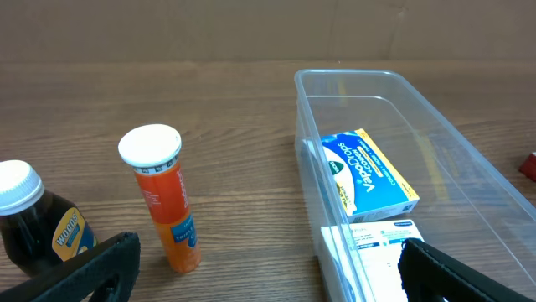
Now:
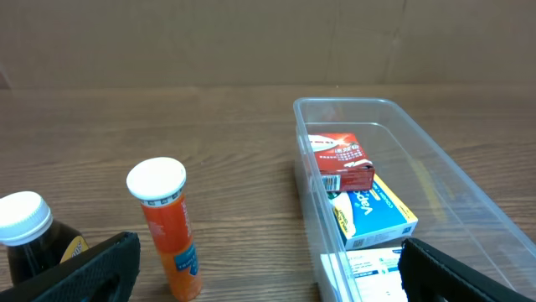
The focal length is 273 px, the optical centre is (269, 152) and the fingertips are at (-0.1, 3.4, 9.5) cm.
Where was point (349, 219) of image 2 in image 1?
[350, 196]
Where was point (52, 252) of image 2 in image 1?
[46, 222]
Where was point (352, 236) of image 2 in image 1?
[352, 214]
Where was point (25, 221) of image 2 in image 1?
[14, 190]
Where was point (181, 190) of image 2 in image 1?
[176, 158]
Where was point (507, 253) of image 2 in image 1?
[510, 227]
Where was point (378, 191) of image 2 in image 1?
[381, 168]
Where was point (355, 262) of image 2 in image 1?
[356, 235]
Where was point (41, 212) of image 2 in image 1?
[31, 181]
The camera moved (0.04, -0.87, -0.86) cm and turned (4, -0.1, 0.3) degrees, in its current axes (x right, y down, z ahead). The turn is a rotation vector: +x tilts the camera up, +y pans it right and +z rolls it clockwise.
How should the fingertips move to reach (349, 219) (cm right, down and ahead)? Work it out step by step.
Match in image 1: (350, 196)
Lens distortion: small
Without the rotation = (350, 196) rotated by (-4, 0.1, -0.3) degrees = (352, 215)
Disparity in y = 215 - 219 = -4 px, too small to triangulate
Estimated depth ≈ 27.3 cm
Right of the camera = (x - centre x) · depth / focal length = (349 - 269) · 27.3 / 273 = 8.0 cm
Down from the camera = (y - centre y) · depth / focal length = (219 - 152) · 27.3 / 273 = 6.7 cm
Offset = (right, down, depth) - fingertips = (8.0, 6.7, 27.3) - (-0.1, 3.4, 9.5) = (8.1, 3.3, 17.8) cm
Would closing now pinch that exact spot? no
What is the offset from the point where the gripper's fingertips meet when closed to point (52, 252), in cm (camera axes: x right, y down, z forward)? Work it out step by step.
Match in image 1: (46, 222)
Lens distortion: small
Without the rotation = (46, 222) rotated by (-4, 0.1, -0.3) degrees = (43, 244)
Disparity in x = 43 - 52 = -9 px, too small to triangulate
Estimated depth ≈ 18.3 cm
Right of the camera ≈ -14.7 cm
Down from the camera ≈ 6.8 cm
Offset = (right, down, depth) - fingertips = (-14.7, 6.8, 18.3) - (-0.1, 3.4, 9.5) = (-14.6, 3.4, 8.8) cm
Would closing now pinch that exact spot? no
